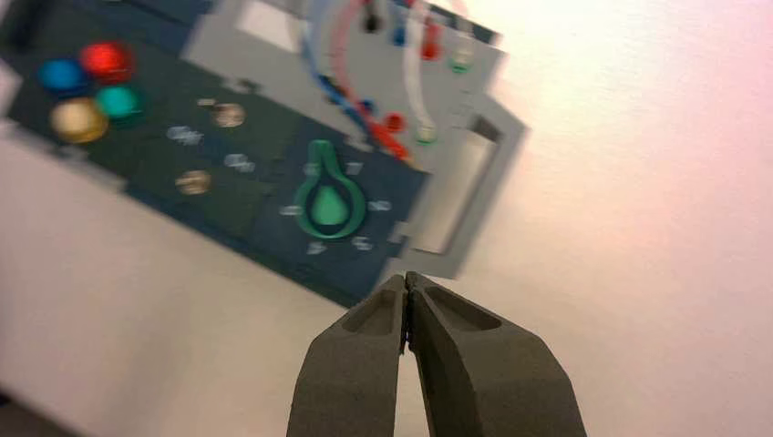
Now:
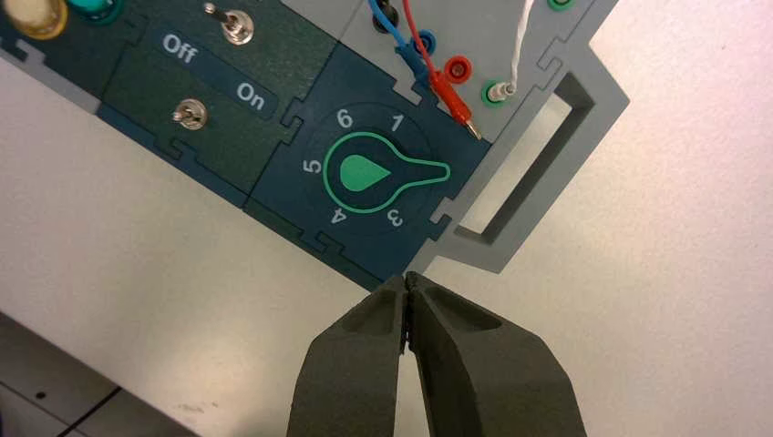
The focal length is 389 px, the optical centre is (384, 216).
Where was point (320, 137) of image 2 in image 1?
[296, 186]
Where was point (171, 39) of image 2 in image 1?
[180, 130]
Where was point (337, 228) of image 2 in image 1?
[315, 258]
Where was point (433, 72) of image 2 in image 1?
[375, 127]
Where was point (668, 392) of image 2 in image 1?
[658, 397]
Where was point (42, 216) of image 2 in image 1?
[71, 295]
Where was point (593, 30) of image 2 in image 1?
[491, 83]
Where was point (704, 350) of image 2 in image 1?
[678, 348]
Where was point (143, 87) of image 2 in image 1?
[159, 167]
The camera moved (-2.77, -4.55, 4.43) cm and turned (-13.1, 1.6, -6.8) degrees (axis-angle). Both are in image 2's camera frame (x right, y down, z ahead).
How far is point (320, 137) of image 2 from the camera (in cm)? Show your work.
In image 1: (296, 186)
Lens distortion: small
Without the rotation = (296, 186) rotated by (13.1, -1.6, 6.8) degrees = (290, 81)
Shift in y = 81 - 137 = -56 px
Pixels from centre = 81 - 216 = -135 px
Depth = (focal length * move down - pixels from centre * move ahead) / shift = (389 * (-4.55) - (-135) * 4.43) / (-56) = (-1769.95 - (-598.05)) / (-56) = -1171.9 / (-56) = 20.9 cm
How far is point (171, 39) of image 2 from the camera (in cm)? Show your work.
In image 1: (180, 130)
Lens distortion: small
Without the rotation = (180, 130) rotated by (13.1, -1.6, 6.8) degrees = (165, 0)
Shift in y = 0 - 39 = -39 px
Pixels from centre = 0 - 216 = -216 px
Depth = (focal length * move down - pixels from centre * move ahead) / shift = (389 * (-4.55) - (-216) * 4.43) / (-39) = (-1769.95 - (-956.88)) / (-39) = -813.07 / (-39) = 20.8 cm
